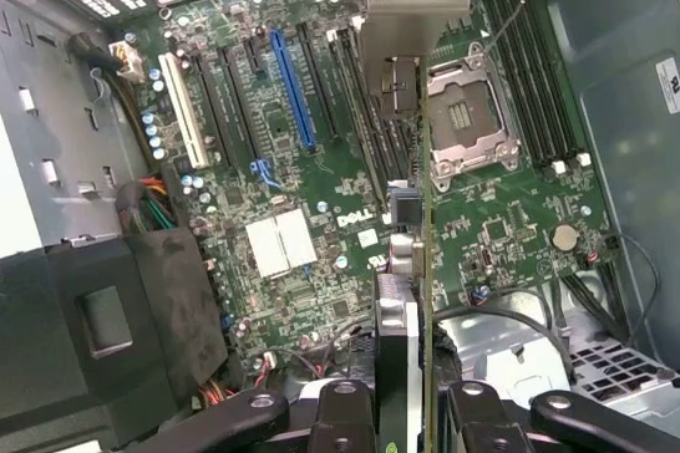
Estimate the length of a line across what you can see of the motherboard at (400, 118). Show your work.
Actual size: about 31.0 cm
Edge pixels: (169, 189), (562, 69)
Size in pixels = sqrt((562 - 169)^2 + (189 - 69)^2) = 411 px
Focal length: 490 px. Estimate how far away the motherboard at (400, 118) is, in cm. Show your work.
Depth = focal length * actual size / size in pixels = 490 * 31.0 / 411 = 37.0 cm
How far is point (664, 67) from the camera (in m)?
0.273
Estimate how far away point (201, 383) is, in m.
0.291
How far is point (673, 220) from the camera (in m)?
0.305
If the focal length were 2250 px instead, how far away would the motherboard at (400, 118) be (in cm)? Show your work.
Depth = focal length * actual size / size in pixels = 2250 * 31.0 / 411 = 169.7 cm
